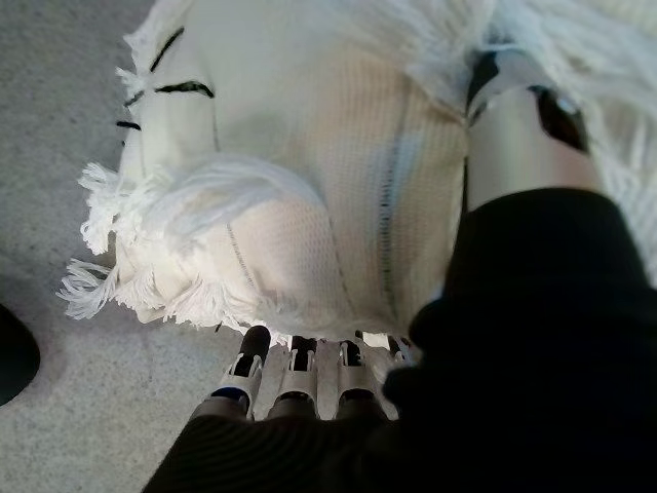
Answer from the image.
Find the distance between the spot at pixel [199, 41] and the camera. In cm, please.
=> 13.2 cm.
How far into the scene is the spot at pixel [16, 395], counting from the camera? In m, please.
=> 0.254 m.
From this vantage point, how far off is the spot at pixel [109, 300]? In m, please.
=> 0.262 m.
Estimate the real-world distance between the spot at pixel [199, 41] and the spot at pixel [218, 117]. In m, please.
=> 0.037 m.
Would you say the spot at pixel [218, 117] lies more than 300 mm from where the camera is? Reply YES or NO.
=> NO.
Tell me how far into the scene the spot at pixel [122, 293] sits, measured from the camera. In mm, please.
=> 245 mm.
